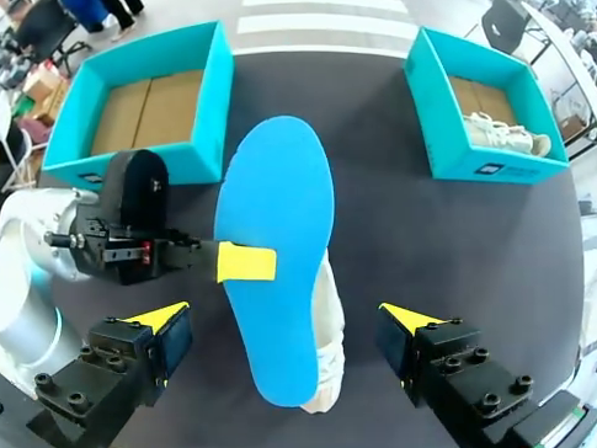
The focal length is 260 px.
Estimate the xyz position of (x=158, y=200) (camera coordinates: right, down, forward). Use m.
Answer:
(-0.121, -0.020, 0.200)

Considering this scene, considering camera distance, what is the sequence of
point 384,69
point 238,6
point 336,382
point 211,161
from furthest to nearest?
point 238,6
point 384,69
point 211,161
point 336,382

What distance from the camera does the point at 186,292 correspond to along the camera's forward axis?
41.8 cm

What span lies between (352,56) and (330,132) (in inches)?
9.35

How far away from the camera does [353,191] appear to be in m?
0.455

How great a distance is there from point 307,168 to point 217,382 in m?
0.410

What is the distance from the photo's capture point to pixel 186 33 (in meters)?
0.384

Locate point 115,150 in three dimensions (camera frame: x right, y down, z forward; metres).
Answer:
(-0.413, -0.163, 0.462)

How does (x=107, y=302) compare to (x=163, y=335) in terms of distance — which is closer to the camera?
(x=163, y=335)

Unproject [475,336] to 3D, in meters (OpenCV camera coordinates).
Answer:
(0.059, 0.038, 0.066)

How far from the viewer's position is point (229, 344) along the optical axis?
1.323 ft

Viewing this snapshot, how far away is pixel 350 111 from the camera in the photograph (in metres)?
0.486

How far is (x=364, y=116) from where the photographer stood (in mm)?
484

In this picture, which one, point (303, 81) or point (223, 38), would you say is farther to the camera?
point (303, 81)

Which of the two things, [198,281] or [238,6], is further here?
[238,6]

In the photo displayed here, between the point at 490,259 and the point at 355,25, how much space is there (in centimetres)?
194.1

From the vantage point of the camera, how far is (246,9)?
5.141ft

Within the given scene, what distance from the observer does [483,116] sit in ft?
1.332

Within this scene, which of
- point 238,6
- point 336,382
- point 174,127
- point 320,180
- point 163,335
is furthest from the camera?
point 238,6

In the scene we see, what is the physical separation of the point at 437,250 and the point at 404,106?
12.23 inches

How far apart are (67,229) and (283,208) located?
191mm

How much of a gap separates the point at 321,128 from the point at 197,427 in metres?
0.646

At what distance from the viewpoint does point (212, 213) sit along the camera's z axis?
44.4 cm
